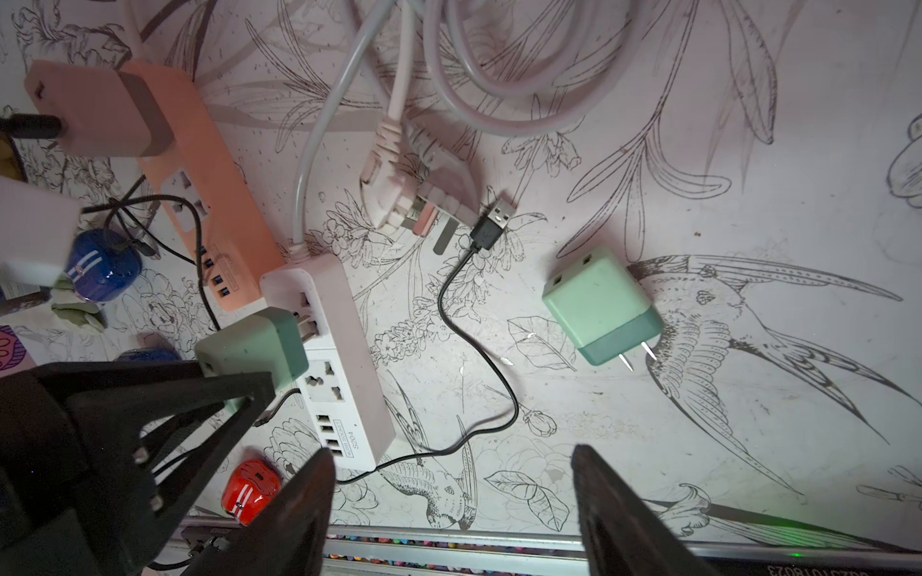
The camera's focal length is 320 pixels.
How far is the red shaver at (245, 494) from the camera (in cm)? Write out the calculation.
True size ≈ 6.3 cm
Edge pixels: (230, 513), (268, 467)
Size in the image = √((268 − 230)² + (513 − 467)²) = 60 px
Distance from the camera = focal length × true size ÷ size in the image = 320 × 6.3 ÷ 60 = 33.6 cm
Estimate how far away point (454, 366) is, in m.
0.235
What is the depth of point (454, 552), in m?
0.303
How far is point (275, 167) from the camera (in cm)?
22.9
